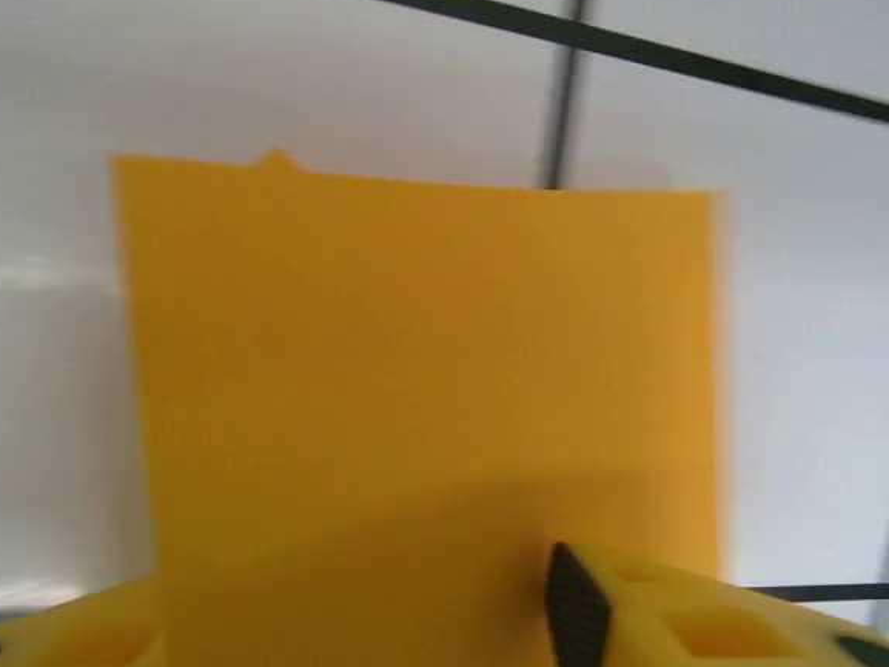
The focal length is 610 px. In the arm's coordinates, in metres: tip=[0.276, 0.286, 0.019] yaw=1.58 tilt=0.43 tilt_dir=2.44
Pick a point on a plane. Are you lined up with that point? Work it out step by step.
Plane: at (413, 393)
Where the gripper would land: (405, 572)
Offset right in the image ~ 0.003 m
Offset up in the image ~ 0.028 m
Image right, in the arm's axes = (cos(yaw), sin(yaw)) = (cos(1.58), sin(1.58)) = (-0.009, 1.000)
Image up, in the arm's axes = (-sin(yaw), cos(yaw)) = (-1.000, -0.009)
Move = offset right * image right + offset up * image up = 0.003 * (-0.009, 1.000) + 0.028 * (-1.000, -0.009) = (-0.028, 0.003) m
Goal = tip + move = (0.276, 0.286) + (-0.028, 0.003) = (0.248, 0.289) m
Distance to move = sqrt((-0.028)**2 + 0.003**2) = 0.028 m
Lined up (within 0.02 m)? 0.028 >= 0.02, so no
